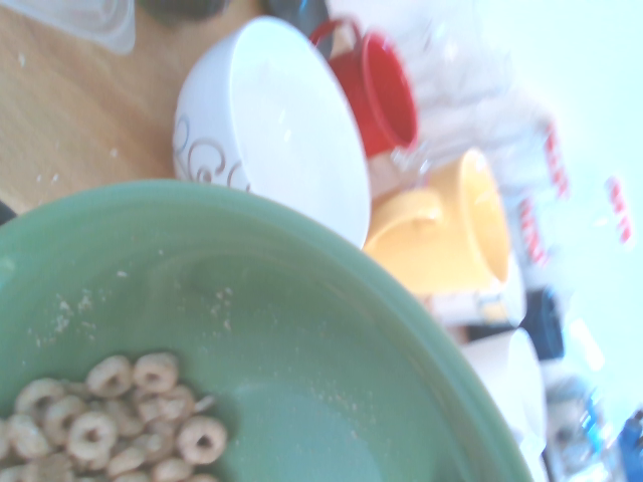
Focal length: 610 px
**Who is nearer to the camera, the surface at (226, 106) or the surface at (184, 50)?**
The surface at (226, 106)

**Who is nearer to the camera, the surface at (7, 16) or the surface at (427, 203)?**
The surface at (7, 16)

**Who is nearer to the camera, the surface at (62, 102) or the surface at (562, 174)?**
The surface at (62, 102)

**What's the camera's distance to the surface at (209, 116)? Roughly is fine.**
Approx. 11 inches

